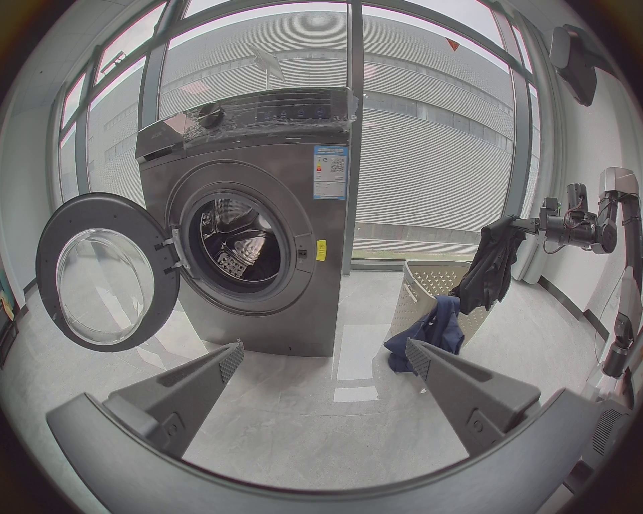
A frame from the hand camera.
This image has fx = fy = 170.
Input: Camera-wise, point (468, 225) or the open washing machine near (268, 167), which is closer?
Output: the open washing machine near (268, 167)
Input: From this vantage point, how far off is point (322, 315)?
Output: 518 millimetres
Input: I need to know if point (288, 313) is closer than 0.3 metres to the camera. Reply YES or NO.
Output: NO
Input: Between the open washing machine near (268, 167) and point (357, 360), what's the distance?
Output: 729 millimetres
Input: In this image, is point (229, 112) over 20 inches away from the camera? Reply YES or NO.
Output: NO
